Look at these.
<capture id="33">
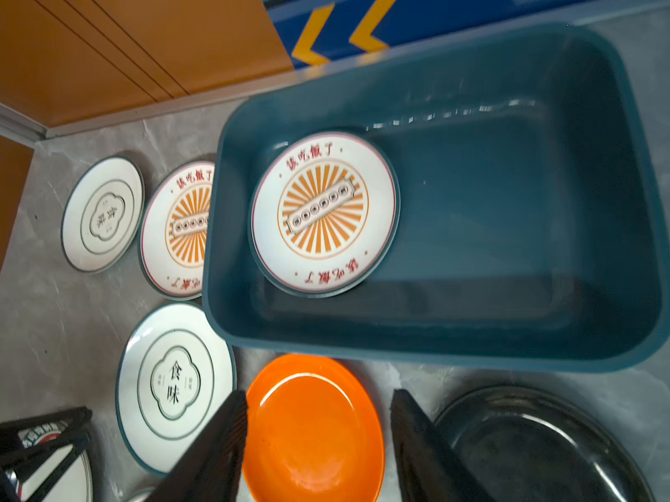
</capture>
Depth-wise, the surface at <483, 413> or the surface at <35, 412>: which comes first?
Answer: The surface at <483, 413>.
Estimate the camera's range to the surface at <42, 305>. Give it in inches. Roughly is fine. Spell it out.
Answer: Eighteen inches.
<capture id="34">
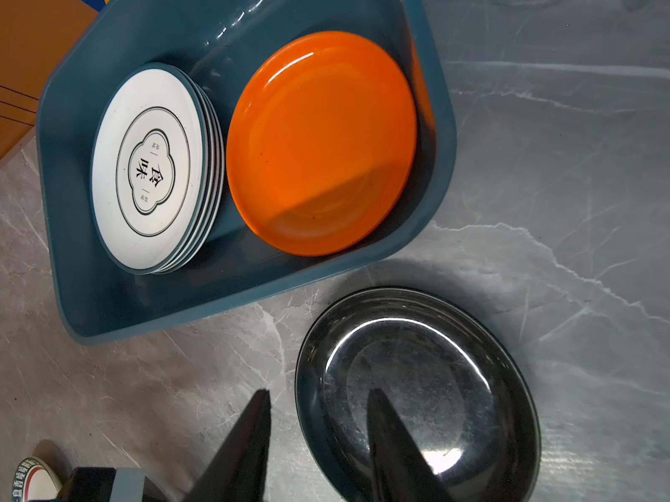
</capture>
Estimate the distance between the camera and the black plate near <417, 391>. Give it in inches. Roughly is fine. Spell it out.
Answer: Eight inches.
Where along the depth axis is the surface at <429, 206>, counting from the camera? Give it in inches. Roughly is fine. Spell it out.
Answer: Five inches.
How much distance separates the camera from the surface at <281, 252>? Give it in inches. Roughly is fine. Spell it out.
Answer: Nine inches.
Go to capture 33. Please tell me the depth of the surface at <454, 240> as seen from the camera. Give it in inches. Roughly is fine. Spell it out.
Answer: Eleven inches.
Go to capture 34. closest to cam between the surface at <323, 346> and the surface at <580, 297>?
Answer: The surface at <580, 297>.
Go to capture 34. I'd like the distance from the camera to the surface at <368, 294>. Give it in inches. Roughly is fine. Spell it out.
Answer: Eight inches.
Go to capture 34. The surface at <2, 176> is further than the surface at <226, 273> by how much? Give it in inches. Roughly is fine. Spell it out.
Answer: Eight inches.
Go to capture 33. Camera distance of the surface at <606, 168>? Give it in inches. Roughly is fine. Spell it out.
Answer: Nine inches.
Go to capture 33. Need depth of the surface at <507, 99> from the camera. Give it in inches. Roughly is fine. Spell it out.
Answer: Eleven inches.
